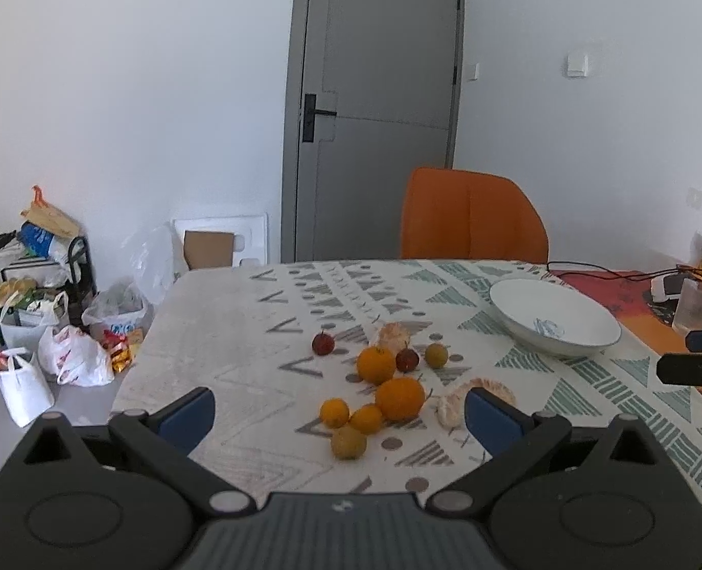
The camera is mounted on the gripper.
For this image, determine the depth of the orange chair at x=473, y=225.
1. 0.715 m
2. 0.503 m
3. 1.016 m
3
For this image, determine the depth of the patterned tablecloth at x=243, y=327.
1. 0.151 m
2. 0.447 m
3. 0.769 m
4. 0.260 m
2
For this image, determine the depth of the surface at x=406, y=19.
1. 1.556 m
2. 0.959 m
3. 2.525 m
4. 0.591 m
1
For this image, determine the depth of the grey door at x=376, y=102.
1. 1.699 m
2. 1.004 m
1
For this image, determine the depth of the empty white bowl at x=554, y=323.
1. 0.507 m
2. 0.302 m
1
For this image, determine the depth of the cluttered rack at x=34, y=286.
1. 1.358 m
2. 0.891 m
1
